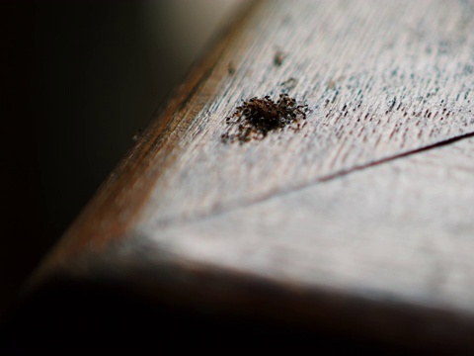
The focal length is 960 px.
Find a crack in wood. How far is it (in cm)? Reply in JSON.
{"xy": [357, 168], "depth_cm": 14.4}
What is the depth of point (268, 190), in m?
0.140
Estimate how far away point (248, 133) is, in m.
0.156
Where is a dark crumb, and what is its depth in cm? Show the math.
Pixel: (263, 118)
Edges: (221, 135), (305, 105)
Apparent span = √((305 - 221)² + (135 - 105)²) = 89 px
Real span ≈ 1.5 cm
Distance from the camera = focal length × real span / apparent span = 960 × 1.5 / 89 = 16.2 cm
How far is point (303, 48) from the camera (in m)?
0.191
